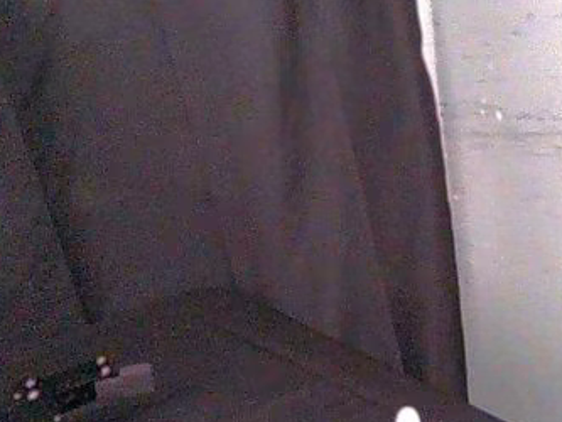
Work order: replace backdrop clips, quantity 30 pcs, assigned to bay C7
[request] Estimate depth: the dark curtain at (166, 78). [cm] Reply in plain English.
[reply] The dark curtain at (166, 78) is at a depth of 82.2 centimetres.
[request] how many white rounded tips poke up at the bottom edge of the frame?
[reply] Just one
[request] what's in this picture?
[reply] A grainy view of dark draped fabric beside a pale grey scuffed surface, with a small dark item with light dots at the lower left.
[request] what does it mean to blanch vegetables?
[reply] Boil briefly, then chill in ice water
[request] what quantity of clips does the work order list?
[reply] The work order lists 30 pcs.
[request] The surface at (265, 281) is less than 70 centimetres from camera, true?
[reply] no
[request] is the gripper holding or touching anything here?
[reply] I can't make out anything being held or touched by the gripper in this view.
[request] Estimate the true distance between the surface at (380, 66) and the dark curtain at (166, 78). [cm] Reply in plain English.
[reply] The dark curtain at (166, 78) lies at a distance from the surface at (380, 66) of about 26.5 centimetres.
